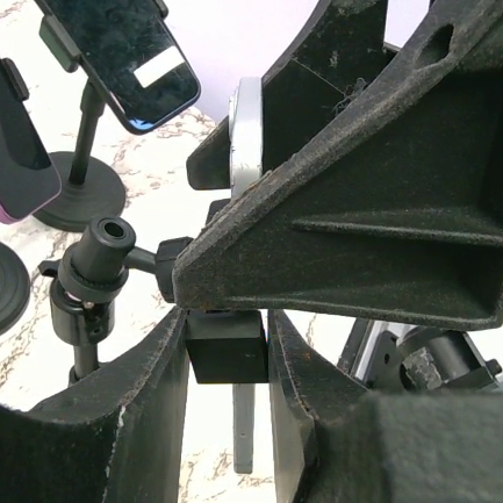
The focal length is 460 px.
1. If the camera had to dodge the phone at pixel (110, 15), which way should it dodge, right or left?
right
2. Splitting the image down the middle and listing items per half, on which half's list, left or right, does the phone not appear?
right
